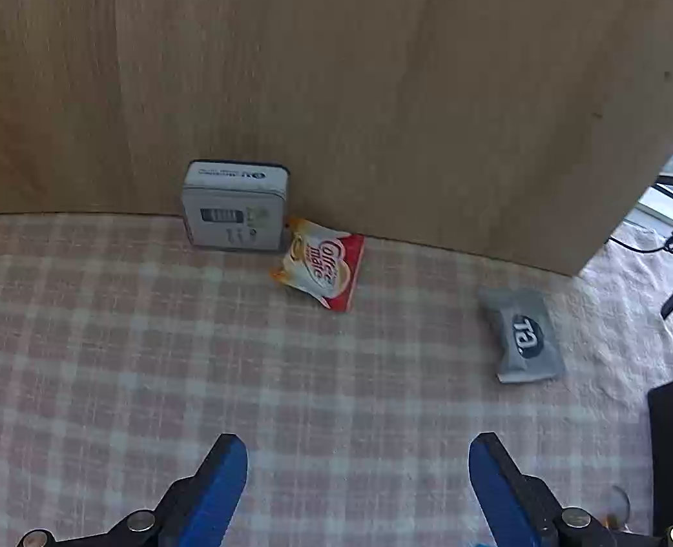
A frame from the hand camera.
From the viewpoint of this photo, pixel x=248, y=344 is two hundred fifty-three millimetres away.
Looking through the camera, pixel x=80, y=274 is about two hundred fifty-eight millimetres away.
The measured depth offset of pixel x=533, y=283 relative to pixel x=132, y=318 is sixty-three millimetres.
